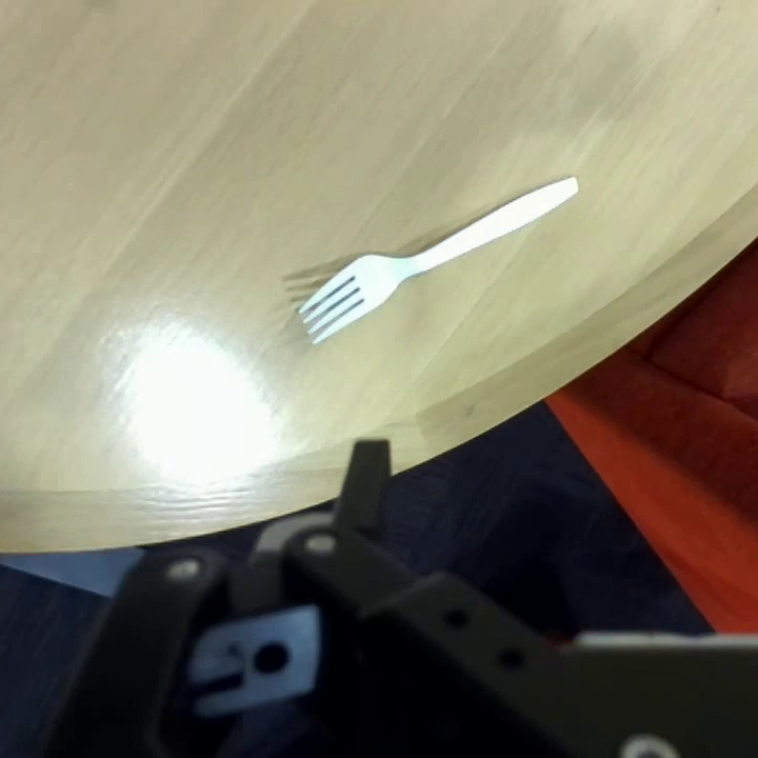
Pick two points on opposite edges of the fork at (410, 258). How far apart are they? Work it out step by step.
Physical size ≈ 12.8 cm
Endpoints: (303, 320), (526, 193)
Apparent size = √((526 - 303)² + (320 - 193)²) = 257 px
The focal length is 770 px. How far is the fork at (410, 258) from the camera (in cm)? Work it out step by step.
Distance = focal length · physical size / apparent size = 770 · 12.8 / 257 = 38.4 cm
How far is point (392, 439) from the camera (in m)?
0.403
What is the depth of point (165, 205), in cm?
31.9
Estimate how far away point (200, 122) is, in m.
0.313
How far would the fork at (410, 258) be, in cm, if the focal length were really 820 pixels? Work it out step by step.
Distance = focal length · physical size / apparent size = 820 · 12.8 / 257 = 40.8 cm
